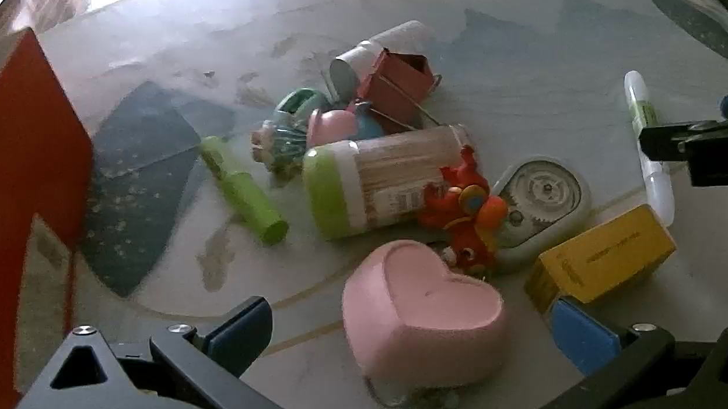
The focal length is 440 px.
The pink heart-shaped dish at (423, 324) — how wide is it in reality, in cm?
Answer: ~6.4 centimetres
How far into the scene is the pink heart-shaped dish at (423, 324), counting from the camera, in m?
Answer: ~0.156 metres
